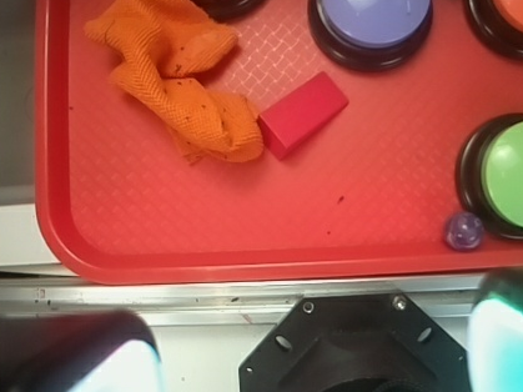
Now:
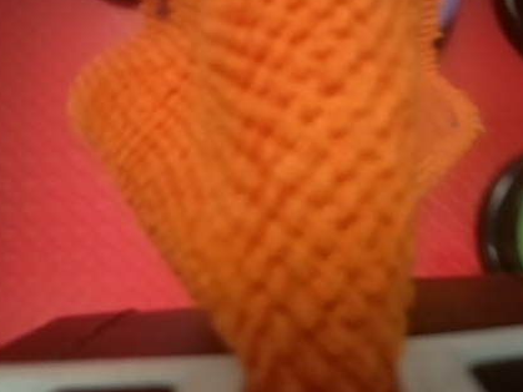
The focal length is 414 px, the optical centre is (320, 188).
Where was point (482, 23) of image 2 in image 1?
[456, 26]
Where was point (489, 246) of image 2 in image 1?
[463, 188]
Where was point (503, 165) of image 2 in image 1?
[474, 128]
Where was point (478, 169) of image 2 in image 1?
[455, 132]
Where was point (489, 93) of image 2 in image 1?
[462, 76]
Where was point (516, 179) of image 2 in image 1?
[480, 136]
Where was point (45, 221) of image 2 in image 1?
[153, 170]
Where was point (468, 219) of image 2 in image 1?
[448, 168]
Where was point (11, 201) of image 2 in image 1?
[131, 157]
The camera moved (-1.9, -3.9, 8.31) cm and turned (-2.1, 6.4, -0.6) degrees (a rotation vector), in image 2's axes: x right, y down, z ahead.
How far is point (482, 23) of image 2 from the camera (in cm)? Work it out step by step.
Same point in image 1: (456, 26)
Lens distortion: small
Without the rotation = (456, 26) rotated by (2.1, -6.4, 0.6) degrees = (410, 15)
Disparity in x = 410 - 482 = -72 px
Pixels from centre = 410 - 320 = 90 px
Depth = (focal length * move right - pixels from centre * move ahead) / disparity = (414 * (-1.9) - 90 * 8.31) / (-72) = (-786.6 - 747.9) / (-72) = -1534.5 / (-72) = 21.3 cm
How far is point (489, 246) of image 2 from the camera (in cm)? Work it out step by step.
Same point in image 1: (463, 188)
Lens distortion: small
Without the rotation = (463, 188) rotated by (2.1, -6.4, 0.6) degrees = (413, 174)
Disparity in x = 413 - 489 = -76 px
Pixels from centre = 413 - 320 = 93 px
Depth = (focal length * move right - pixels from centre * move ahead) / disparity = (414 * (-1.9) - 93 * 8.31) / (-76) = (-786.6 - 772.83) / (-76) = -1559.43 / (-76) = 20.5 cm
